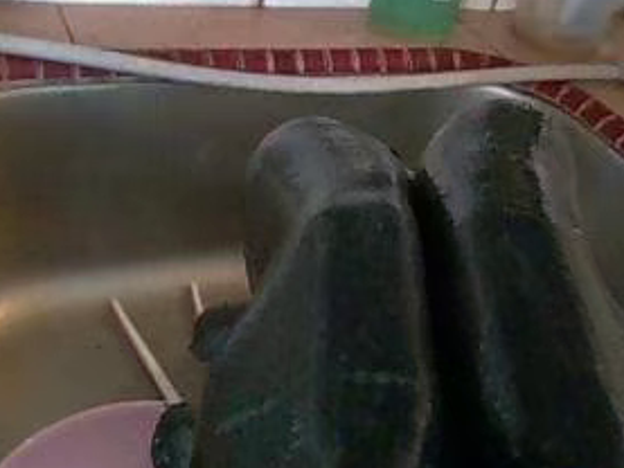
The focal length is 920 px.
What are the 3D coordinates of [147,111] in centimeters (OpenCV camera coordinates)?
(-9.0, -6.8, 49.6)

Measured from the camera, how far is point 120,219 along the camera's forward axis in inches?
20.75

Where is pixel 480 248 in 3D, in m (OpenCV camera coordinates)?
(0.013, 0.001, 0.070)

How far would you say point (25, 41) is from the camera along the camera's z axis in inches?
18.39

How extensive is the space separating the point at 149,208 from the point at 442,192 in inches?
18.23

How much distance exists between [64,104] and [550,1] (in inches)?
13.47

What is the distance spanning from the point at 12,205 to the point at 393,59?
0.246 metres

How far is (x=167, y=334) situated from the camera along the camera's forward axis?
53.0 cm

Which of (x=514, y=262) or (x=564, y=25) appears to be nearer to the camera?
(x=514, y=262)

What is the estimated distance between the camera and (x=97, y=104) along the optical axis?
0.482m

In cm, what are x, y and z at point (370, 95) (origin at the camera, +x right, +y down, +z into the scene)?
(3.6, -8.5, 54.7)

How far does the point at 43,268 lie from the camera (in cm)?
51.2

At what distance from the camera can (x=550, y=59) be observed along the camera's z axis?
61.8cm

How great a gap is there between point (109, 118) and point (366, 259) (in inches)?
17.39

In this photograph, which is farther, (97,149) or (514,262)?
(97,149)

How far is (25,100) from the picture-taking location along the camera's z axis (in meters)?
0.461

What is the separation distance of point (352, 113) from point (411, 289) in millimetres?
490

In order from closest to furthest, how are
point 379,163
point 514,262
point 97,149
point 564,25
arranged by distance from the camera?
point 514,262
point 379,163
point 97,149
point 564,25

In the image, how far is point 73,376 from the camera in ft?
1.624

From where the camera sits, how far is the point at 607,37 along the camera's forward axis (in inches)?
24.45

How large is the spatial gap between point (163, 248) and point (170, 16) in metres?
0.142

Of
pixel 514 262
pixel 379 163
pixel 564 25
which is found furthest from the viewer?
pixel 564 25

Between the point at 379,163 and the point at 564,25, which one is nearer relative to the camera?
the point at 379,163
